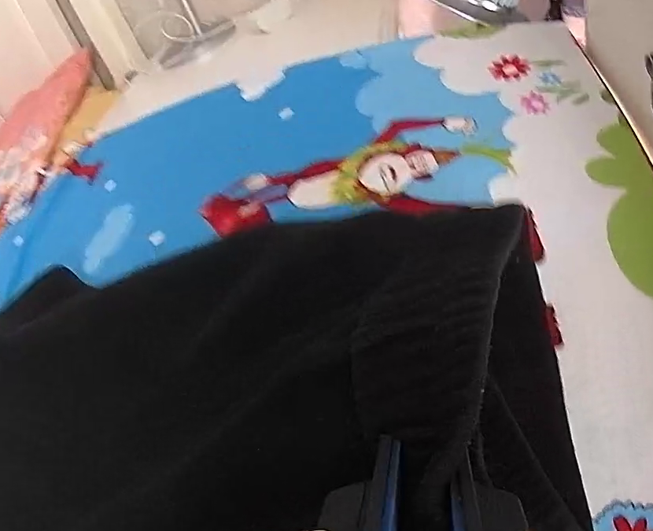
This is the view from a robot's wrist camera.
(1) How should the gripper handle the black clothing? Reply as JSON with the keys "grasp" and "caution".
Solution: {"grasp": "pinch the ribbed band between the fingers", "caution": "move slowly so the fabric doesn't bunch up or drag the printed cloth below"}
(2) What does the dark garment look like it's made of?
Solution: It seems to be made of a soft, stretchy knit fabric with a ribbed band.
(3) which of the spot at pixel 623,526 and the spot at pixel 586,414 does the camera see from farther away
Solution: Of the spot at pixel 623,526 and the spot at pixel 586,414, the one with the larger depth is the spot at pixel 586,414.
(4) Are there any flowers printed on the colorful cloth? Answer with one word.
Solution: Yes
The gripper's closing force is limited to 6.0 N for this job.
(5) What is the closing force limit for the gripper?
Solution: 6.0 N
